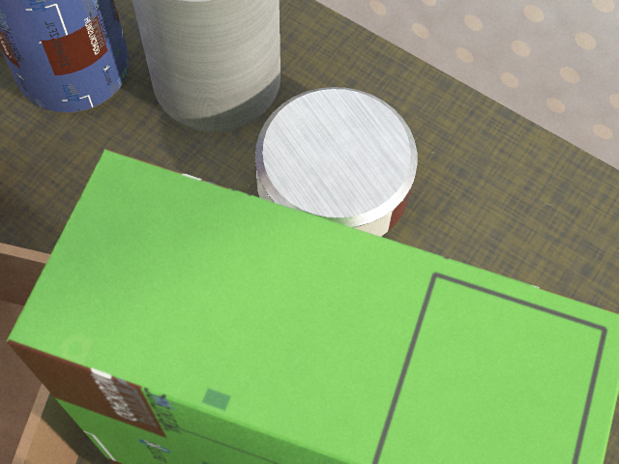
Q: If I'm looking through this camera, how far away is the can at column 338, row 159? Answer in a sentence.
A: The can at column 338, row 159 sits about 19.1 in away.
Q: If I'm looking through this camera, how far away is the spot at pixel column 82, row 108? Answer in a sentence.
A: The spot at pixel column 82, row 108 sits about 20.9 in away.
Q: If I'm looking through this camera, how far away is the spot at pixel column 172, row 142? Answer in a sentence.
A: The spot at pixel column 172, row 142 sits about 20.8 in away.
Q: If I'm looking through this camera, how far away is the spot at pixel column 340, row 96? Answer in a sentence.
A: The spot at pixel column 340, row 96 sits about 19.8 in away.
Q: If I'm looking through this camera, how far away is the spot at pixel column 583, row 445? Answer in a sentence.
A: The spot at pixel column 583, row 445 sits about 9.6 in away.
